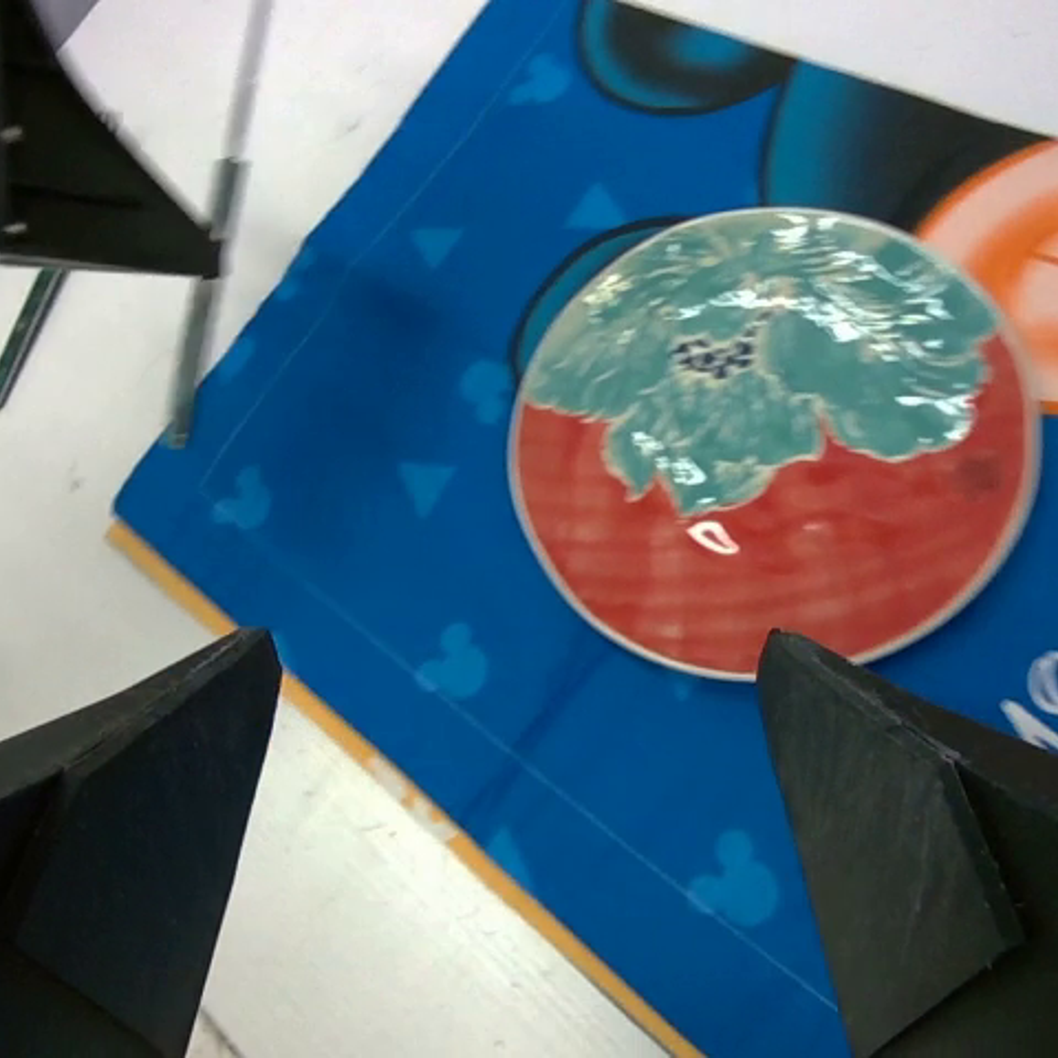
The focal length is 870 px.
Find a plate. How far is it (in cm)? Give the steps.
Location: (776, 417)
Edges: (510, 445), (1037, 445)
Apparent size = 1037 - 510 = 527 px
Actual size ≈ 21.6 cm
Depth = focal length × actual size / apparent size = 870 × 21.6 / 527 = 35.7 cm
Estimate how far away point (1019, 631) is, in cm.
33.9
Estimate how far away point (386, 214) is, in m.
0.497
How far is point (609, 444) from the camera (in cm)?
40.5
